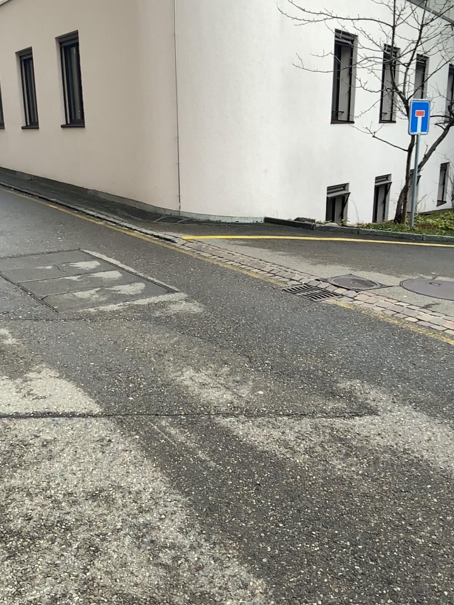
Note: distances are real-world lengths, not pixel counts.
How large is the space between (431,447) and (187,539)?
1394 millimetres

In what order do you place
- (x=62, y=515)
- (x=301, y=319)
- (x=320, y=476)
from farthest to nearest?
1. (x=301, y=319)
2. (x=320, y=476)
3. (x=62, y=515)

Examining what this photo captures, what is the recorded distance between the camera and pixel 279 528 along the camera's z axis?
231cm

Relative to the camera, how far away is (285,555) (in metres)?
2.16

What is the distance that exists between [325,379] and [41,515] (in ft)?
6.48

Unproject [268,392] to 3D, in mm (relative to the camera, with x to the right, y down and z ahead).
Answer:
(251, 541, 3472)

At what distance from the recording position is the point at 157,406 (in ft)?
10.7

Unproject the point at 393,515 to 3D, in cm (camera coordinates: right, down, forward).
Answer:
(69, 88, 242)

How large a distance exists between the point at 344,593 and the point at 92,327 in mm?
2901

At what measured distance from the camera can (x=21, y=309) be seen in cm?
478

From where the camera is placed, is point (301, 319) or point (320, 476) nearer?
point (320, 476)

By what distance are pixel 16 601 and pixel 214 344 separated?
2.44 meters

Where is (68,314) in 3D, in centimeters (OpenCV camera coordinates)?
(-130, 10, 470)

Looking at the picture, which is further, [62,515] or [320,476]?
[320,476]

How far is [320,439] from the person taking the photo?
9.78ft

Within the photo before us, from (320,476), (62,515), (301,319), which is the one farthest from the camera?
(301,319)

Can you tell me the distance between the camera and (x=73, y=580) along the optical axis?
79.1 inches

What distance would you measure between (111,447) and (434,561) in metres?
1.50

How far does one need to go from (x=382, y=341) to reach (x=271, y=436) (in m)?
1.76

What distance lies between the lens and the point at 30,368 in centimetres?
364

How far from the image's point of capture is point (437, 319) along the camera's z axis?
5.00 metres

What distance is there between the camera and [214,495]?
8.18ft
